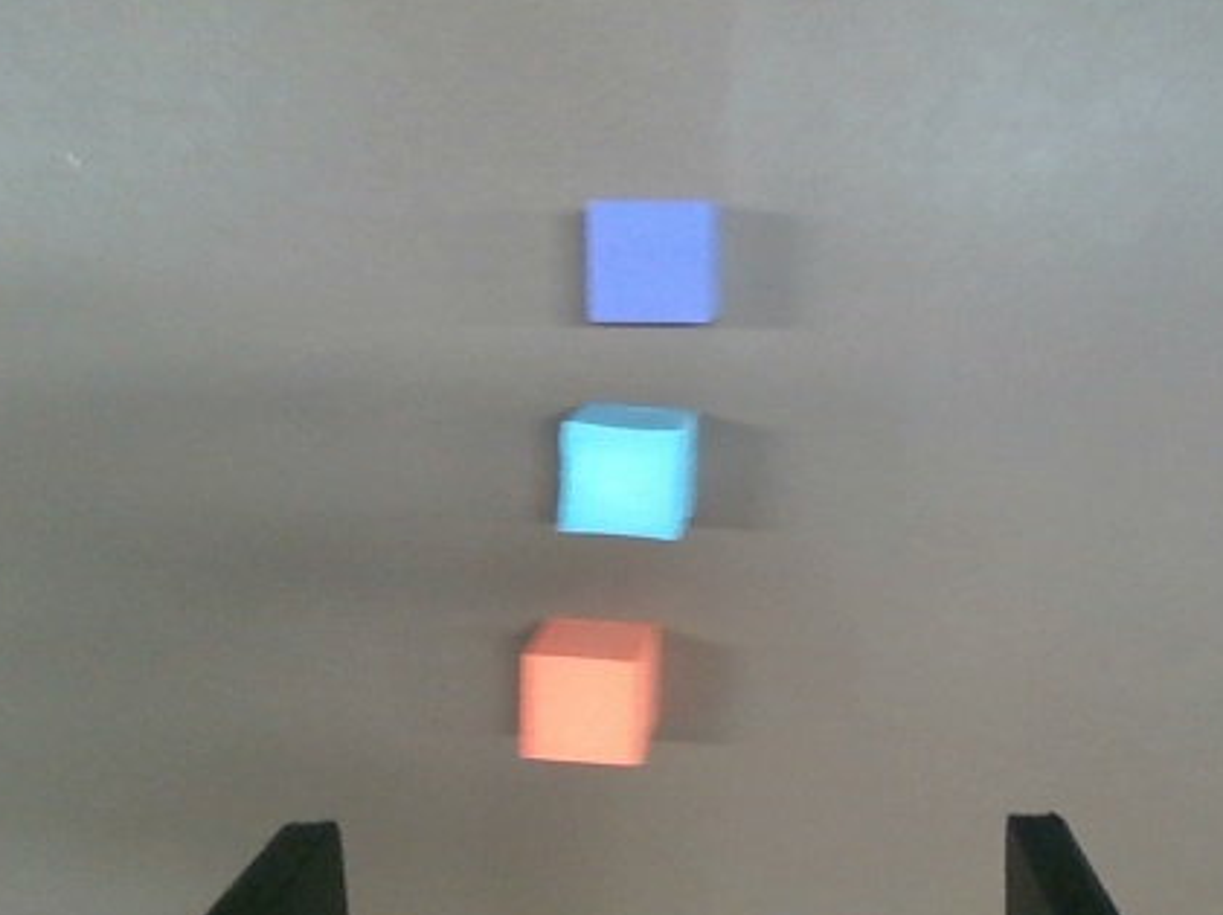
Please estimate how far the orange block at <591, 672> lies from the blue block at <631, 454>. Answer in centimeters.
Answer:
approx 12.3 centimeters
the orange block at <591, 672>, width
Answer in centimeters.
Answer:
Best guess: 7.4 centimeters.
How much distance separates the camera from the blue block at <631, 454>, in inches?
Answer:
About 22.9 inches from the camera.
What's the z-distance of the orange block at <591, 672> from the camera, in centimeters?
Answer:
It's roughly 60.7 centimeters from the lens.
